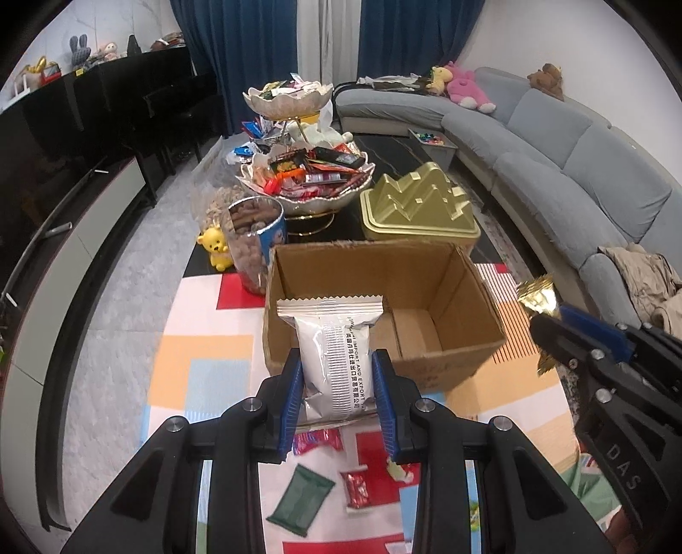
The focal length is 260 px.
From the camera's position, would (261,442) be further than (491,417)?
No

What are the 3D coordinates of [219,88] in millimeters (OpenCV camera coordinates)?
(-1090, -1849, 1693)

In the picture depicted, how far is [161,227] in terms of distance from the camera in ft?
3.980

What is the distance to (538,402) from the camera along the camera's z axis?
30.8 centimetres

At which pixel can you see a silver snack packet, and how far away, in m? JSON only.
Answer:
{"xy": [335, 354], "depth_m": 0.104}

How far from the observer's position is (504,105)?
4.560ft

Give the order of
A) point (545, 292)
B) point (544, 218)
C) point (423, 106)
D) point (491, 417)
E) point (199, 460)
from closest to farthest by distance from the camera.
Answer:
point (199, 460) → point (545, 292) → point (491, 417) → point (544, 218) → point (423, 106)

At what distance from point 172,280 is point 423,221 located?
103.9 cm

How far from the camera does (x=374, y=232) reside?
15.34 inches

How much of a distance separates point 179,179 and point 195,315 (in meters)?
1.737

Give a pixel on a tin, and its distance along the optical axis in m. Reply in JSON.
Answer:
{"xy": [418, 209], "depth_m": 0.377}

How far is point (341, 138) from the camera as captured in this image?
69.4 cm

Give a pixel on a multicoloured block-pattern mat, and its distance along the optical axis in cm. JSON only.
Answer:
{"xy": [205, 350], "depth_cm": 36.8}

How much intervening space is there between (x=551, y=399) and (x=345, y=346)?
0.444 metres

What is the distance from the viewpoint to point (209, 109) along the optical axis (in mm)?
1613

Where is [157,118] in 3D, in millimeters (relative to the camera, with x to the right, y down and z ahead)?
(-1097, -1037, 1046)

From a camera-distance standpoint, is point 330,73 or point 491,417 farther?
point 330,73

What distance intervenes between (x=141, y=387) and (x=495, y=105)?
284.9 centimetres

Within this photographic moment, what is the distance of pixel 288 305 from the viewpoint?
120 millimetres

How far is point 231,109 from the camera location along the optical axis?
1.888 metres
